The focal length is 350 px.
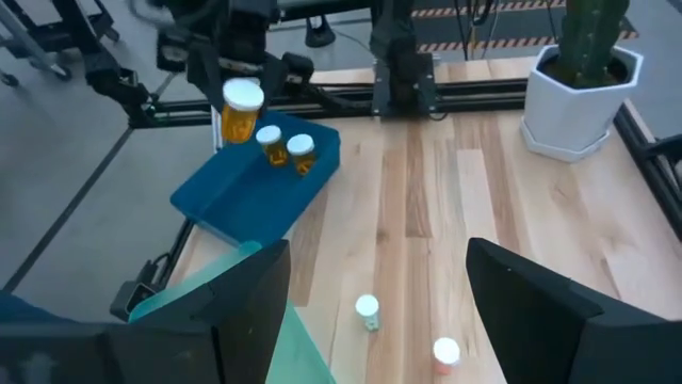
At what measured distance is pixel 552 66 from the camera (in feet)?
1.731

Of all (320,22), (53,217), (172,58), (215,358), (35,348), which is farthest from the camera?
(320,22)

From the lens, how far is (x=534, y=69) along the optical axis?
1.695ft

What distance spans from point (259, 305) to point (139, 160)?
244.2cm

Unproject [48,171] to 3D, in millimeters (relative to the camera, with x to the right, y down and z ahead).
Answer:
(-1932, -138, 2220)

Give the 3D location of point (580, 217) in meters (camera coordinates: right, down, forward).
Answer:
(0.349, 0.036, 0.505)

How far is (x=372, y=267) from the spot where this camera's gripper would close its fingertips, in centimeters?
40.9

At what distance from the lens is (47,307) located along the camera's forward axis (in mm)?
1551

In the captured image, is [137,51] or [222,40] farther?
[137,51]

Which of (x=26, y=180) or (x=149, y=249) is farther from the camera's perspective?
(x=26, y=180)

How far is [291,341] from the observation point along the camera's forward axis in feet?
1.484

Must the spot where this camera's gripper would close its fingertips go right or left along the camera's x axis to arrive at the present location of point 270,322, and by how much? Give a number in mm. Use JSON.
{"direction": "left", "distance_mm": 30}

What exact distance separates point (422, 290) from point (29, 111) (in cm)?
362.0

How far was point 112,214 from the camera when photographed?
187.5cm

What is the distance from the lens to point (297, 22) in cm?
292.6

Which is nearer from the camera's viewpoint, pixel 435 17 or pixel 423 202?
pixel 423 202

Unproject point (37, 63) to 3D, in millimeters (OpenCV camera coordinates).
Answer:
(-2786, -1169, 3093)

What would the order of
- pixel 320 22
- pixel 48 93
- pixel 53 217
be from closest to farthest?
pixel 53 217 < pixel 320 22 < pixel 48 93

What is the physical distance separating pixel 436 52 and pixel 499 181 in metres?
2.054

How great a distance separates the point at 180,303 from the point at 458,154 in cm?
61.4

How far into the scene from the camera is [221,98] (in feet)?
1.289

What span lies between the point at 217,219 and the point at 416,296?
0.365 meters

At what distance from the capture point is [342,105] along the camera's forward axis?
0.723m

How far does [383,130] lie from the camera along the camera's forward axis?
2.294 ft

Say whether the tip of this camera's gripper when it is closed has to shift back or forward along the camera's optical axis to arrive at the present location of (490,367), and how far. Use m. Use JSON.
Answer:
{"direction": "forward", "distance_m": 0.290}

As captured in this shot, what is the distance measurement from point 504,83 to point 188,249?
68.4 centimetres

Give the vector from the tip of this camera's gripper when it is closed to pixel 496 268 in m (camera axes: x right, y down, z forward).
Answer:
(0.027, 0.000, -0.024)
